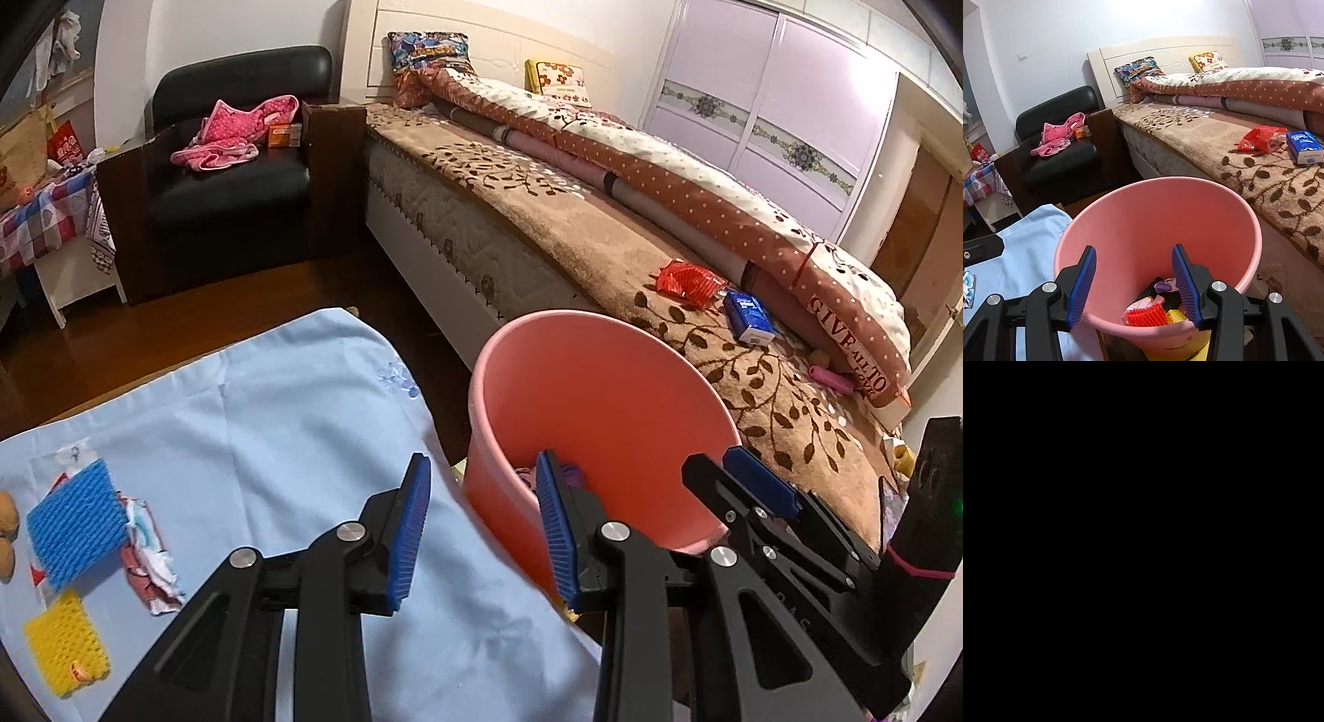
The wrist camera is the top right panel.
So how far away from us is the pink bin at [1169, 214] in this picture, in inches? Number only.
11.7

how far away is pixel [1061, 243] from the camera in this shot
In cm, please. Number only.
20.7

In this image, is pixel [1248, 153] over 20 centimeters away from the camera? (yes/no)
Yes

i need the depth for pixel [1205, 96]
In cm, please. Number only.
72.8

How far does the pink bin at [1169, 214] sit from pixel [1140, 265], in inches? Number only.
4.7

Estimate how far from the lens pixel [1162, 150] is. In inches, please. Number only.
26.6

